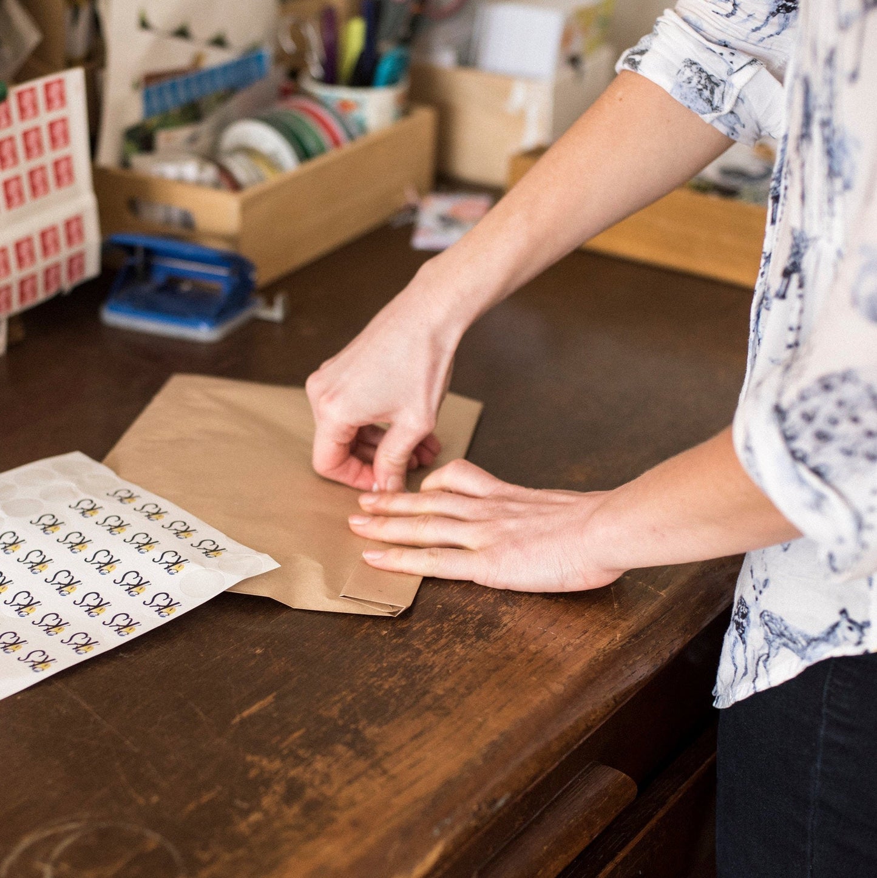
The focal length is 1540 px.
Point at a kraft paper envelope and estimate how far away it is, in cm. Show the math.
Pixel: (270, 485)
Opposite edges: (141, 414), (418, 577)
Span in pixels = √((418 − 141)² + (577 − 414)²) = 321 px
True span ≈ 22.5 cm
Depth = focal length × true span ÷ span in pixels = 1540 × 22.5 ÷ 321 = 107.9 cm
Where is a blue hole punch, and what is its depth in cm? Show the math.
Pixel: (178, 289)
Opposite edges: (113, 282), (255, 298)
Span in pixels = √((255 − 113)² + (298 − 282)²) = 143 px
True span ≈ 12.1 cm
Depth = focal length × true span ÷ span in pixels = 1540 × 12.1 ÷ 143 = 130.3 cm
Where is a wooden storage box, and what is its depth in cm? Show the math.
Pixel: (286, 199)
Opposite edges: (102, 231), (434, 173)
Span in pixels = √((434 − 102)² + (231 − 173)²) = 337 px
True span ≈ 31.0 cm
Depth = focal length × true span ÷ span in pixels = 1540 × 31.0 ÷ 337 = 141.7 cm
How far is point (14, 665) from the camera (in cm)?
91.1
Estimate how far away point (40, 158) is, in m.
1.207
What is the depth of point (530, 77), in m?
1.657
